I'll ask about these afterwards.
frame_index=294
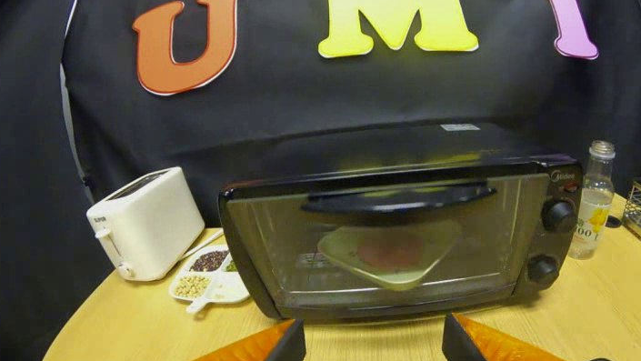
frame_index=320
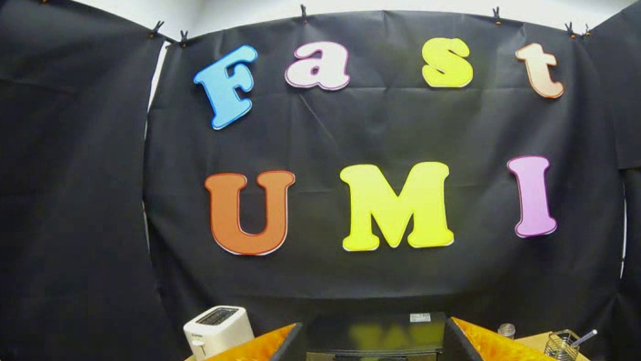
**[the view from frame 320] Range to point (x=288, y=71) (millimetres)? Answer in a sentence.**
The estimated depth of point (x=288, y=71) from the camera is 871 millimetres.

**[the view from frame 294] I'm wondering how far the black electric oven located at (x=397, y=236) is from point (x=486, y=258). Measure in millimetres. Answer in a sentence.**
Measured point to point, point (x=486, y=258) and the black electric oven located at (x=397, y=236) are 89 millimetres apart.

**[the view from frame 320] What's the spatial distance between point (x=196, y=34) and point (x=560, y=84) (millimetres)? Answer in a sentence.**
The estimated distance from point (x=560, y=84) to point (x=196, y=34) is 1430 millimetres.

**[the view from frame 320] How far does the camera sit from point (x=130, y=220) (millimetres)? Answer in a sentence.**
Point (x=130, y=220) is at a depth of 724 millimetres.

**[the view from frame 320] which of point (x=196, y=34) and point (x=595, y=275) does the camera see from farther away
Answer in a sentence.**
Of point (x=196, y=34) and point (x=595, y=275), the one sitting further away is point (x=196, y=34).

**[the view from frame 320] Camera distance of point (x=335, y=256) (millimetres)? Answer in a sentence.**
The camera's distance to point (x=335, y=256) comes out to 768 millimetres.

